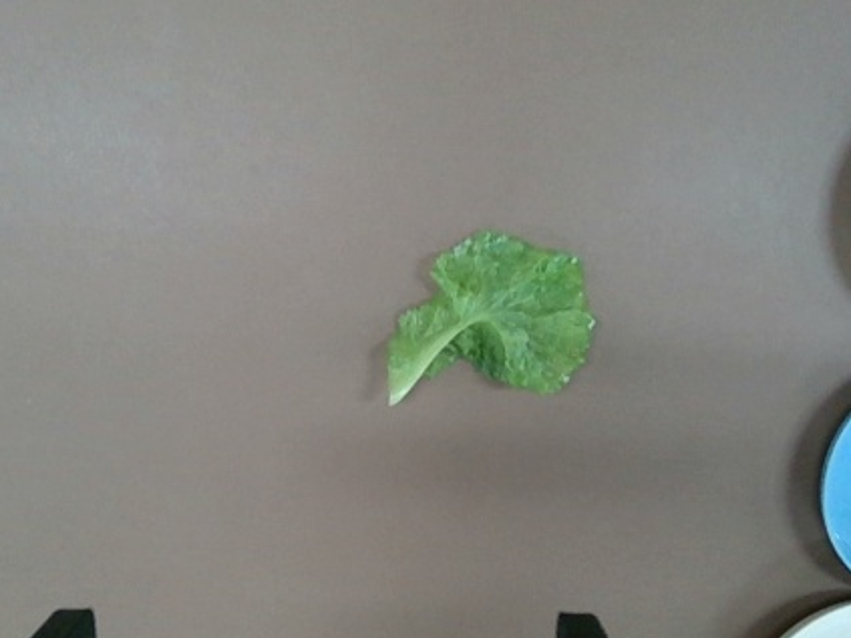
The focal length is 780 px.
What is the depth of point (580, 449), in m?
0.620
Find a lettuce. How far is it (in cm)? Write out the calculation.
Location: (509, 312)
Endpoints: (399, 321), (585, 306)
Span in pixels = √((585 − 399)² + (321 − 306)²) = 187 px
Physical span ≈ 14.2 cm
Depth = focal length × physical span / span in pixels = 780 × 14.2 / 187 = 59.2 cm
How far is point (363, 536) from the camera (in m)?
0.622
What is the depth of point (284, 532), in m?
0.617
